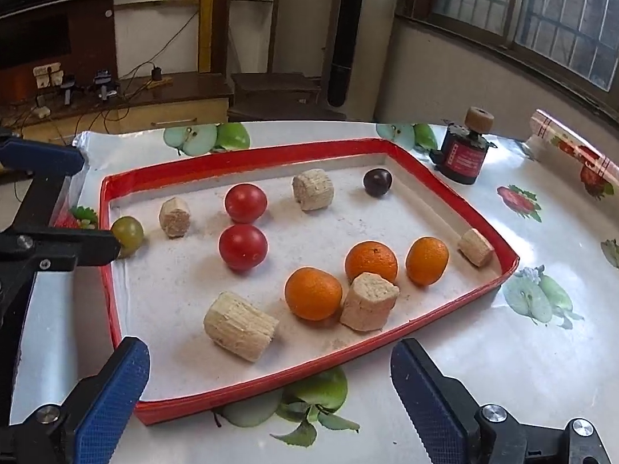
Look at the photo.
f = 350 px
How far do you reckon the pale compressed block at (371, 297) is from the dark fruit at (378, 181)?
It comes to 15.5 centimeters.
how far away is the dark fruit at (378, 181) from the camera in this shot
Its depth is about 31.5 centimeters.
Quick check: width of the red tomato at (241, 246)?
roughly 3.1 centimeters
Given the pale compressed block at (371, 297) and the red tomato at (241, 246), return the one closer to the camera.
That's the pale compressed block.
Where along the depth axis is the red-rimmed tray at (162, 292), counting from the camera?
Somewhere near 22.4 centimeters.
